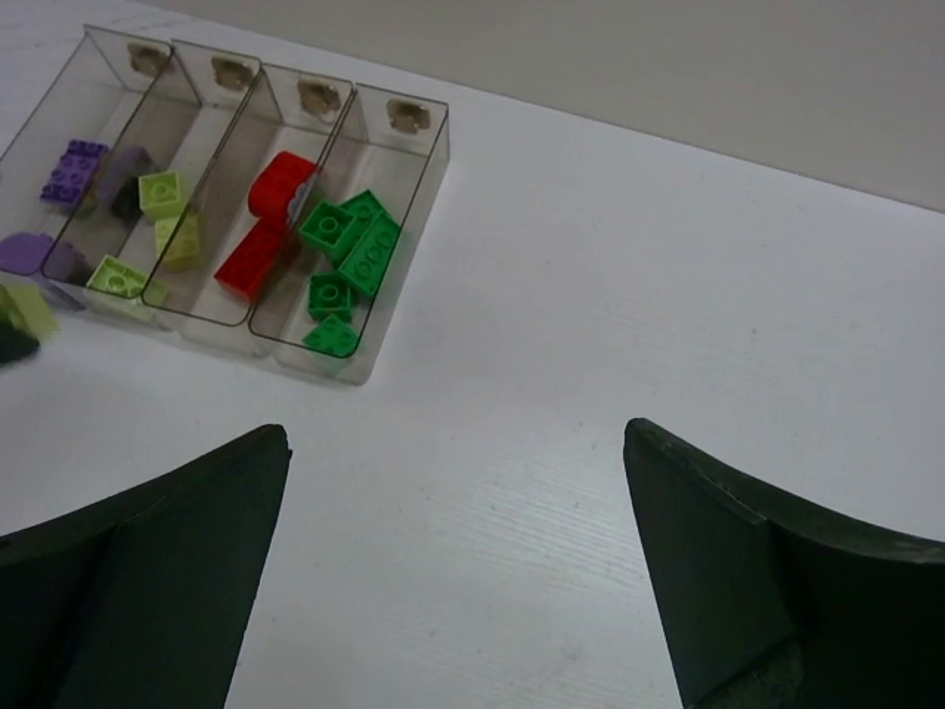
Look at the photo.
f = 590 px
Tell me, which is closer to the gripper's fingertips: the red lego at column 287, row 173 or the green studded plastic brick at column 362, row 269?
The green studded plastic brick.
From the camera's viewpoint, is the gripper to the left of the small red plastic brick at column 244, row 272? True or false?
False.
